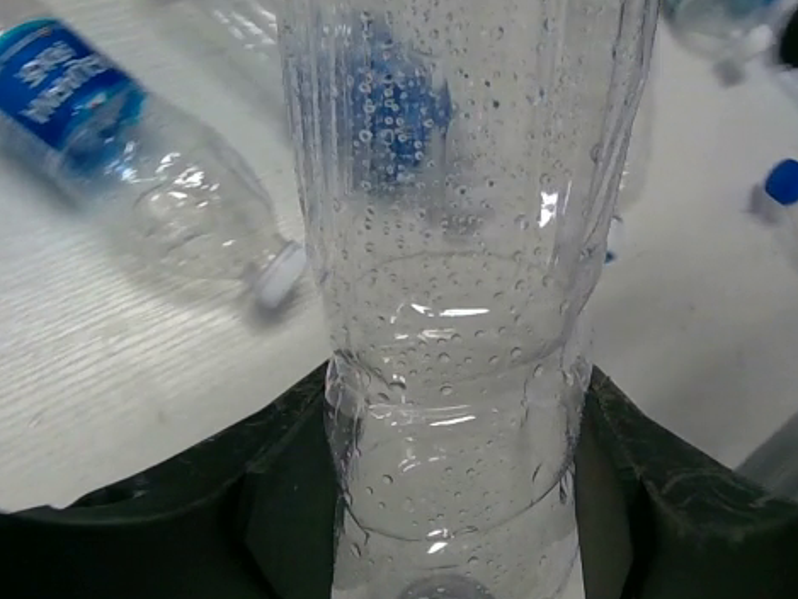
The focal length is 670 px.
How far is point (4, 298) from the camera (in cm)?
29.1
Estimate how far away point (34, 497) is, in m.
0.280
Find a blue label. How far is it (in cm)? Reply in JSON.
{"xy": [55, 101], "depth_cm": 26.5}
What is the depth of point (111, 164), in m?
0.300
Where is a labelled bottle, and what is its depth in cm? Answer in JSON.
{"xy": [162, 181], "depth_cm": 32.9}
